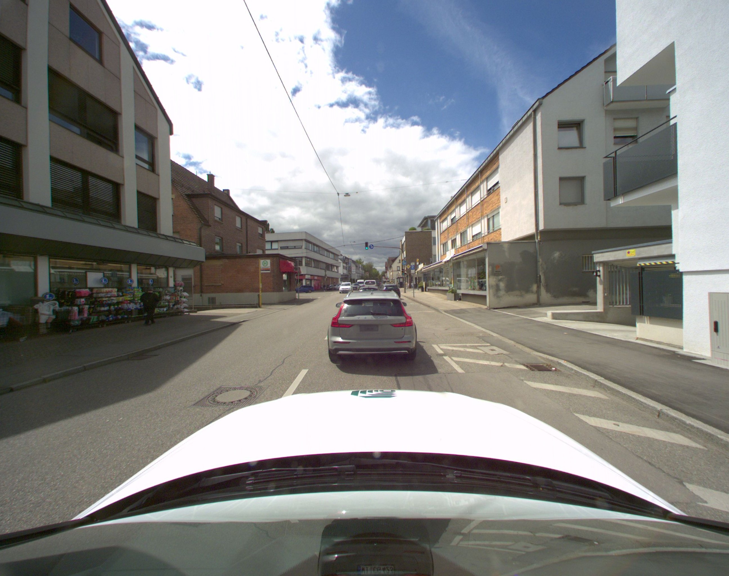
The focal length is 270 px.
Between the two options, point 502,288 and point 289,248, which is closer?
point 502,288

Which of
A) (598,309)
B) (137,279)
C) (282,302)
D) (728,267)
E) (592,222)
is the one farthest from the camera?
(282,302)

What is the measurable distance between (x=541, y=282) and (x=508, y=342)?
864 centimetres

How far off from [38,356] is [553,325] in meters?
14.2

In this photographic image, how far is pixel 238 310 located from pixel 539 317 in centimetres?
1744

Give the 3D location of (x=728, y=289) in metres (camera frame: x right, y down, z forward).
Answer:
(6.22, 0.05, 4.73)

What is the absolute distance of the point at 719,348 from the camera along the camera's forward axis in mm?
4616

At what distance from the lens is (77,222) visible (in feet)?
30.0

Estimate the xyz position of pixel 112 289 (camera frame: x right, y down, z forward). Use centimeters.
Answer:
(-1017, 14, 1079)

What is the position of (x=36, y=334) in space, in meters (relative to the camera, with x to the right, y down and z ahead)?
(-10.27, 1.46, 8.42)

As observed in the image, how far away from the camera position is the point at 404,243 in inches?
2343

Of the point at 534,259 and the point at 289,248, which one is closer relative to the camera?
the point at 534,259

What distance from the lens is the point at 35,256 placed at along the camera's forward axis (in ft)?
28.7

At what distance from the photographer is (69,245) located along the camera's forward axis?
890 cm

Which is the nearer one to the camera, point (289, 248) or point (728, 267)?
point (728, 267)

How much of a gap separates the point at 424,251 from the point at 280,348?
47.4 meters

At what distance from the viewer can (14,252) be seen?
8109mm

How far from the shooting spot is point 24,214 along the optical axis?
25.2 ft

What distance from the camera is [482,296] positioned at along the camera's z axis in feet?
51.8

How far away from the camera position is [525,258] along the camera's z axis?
45.9 ft

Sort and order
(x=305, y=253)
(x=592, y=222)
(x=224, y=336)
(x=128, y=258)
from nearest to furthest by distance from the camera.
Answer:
1. (x=224, y=336)
2. (x=128, y=258)
3. (x=592, y=222)
4. (x=305, y=253)

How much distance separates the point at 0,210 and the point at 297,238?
5037 centimetres

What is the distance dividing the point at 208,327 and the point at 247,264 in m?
13.5
